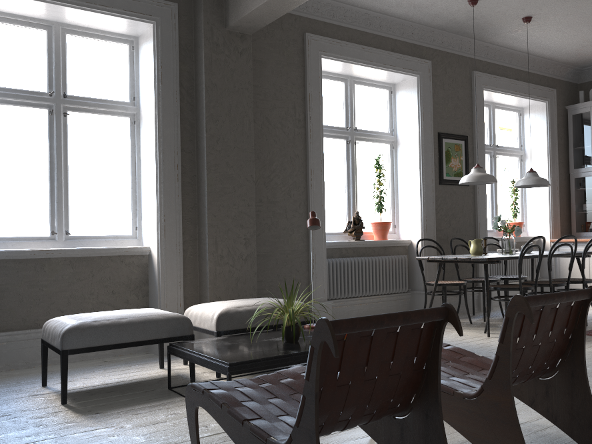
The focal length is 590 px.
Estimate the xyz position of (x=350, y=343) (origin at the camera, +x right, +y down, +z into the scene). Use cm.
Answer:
(16, 35, 171)

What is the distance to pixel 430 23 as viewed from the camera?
6516 millimetres

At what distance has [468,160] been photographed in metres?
7.14

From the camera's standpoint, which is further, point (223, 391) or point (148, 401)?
point (148, 401)

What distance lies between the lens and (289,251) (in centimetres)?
569

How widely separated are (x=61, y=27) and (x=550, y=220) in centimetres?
646

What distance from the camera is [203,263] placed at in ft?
16.7

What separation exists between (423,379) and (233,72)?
152 inches

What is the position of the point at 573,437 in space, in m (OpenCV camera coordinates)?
(1.15, 0.90, 2.39)

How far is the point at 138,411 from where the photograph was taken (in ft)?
10.9

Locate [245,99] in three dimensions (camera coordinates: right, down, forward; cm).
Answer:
(-45, -108, 526)

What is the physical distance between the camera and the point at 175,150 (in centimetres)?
507

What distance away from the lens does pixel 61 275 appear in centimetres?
476

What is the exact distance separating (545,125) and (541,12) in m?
2.26

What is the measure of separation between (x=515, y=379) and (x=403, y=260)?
4.35 m

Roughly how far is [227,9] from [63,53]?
4.64 ft

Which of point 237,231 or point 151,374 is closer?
point 151,374

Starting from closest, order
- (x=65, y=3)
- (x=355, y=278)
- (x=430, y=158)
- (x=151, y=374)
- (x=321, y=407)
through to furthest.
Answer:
(x=321, y=407) < (x=151, y=374) < (x=65, y=3) < (x=355, y=278) < (x=430, y=158)

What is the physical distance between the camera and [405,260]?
22.0ft

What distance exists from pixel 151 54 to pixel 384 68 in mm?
2586

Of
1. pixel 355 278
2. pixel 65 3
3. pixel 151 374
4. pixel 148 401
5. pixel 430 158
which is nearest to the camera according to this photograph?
pixel 148 401

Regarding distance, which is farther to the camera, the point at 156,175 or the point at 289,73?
the point at 289,73

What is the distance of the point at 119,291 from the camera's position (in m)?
5.00
